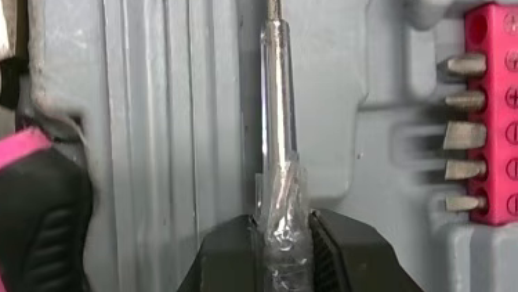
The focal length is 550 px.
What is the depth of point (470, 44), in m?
0.116
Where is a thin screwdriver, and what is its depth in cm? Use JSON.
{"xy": [272, 98], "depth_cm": 10.5}
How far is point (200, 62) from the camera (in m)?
0.101
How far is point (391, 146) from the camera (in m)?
0.119
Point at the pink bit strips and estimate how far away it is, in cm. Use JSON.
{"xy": [510, 114], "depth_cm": 11.2}
